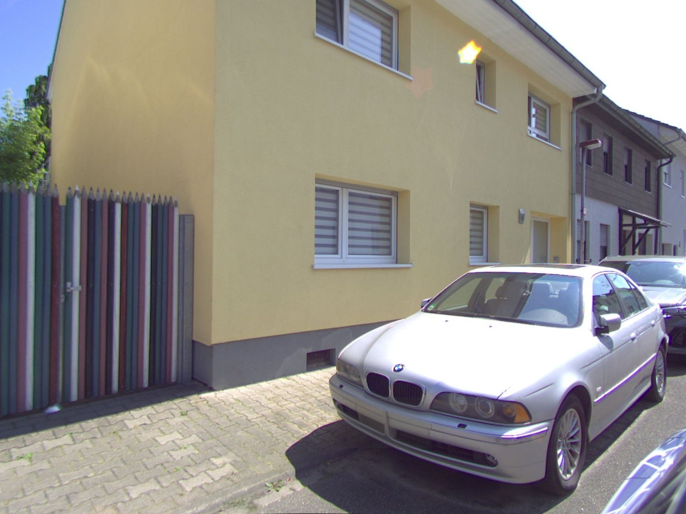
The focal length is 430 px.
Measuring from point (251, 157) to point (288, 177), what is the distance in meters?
0.55

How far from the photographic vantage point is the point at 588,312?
14.4ft

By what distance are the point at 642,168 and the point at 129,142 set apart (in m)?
18.2

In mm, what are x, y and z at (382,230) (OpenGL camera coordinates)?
(642, 423, -7164)

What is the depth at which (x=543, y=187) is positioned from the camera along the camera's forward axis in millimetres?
10361

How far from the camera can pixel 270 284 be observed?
194 inches

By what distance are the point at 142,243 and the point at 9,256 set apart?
1.14 m

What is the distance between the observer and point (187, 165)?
16.0 feet

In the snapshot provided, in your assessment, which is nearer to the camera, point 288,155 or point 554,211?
point 288,155

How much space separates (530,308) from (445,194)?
2.81 m

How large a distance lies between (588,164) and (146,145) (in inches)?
481

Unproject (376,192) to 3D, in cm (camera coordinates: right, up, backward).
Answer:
(51, 96, -666)

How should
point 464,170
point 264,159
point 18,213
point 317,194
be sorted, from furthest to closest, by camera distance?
point 464,170 → point 317,194 → point 264,159 → point 18,213

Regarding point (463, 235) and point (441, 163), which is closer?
point (441, 163)

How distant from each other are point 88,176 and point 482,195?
7.83 meters

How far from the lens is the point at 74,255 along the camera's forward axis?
12.7 ft

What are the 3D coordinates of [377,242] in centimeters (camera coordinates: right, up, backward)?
(53, 22, -680)

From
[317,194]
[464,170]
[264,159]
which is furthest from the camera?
[464,170]

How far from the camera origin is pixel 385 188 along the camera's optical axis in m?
6.75

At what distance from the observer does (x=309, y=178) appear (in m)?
5.35

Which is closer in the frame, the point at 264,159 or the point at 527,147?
the point at 264,159

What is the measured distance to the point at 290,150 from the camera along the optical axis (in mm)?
5139

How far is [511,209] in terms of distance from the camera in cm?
921
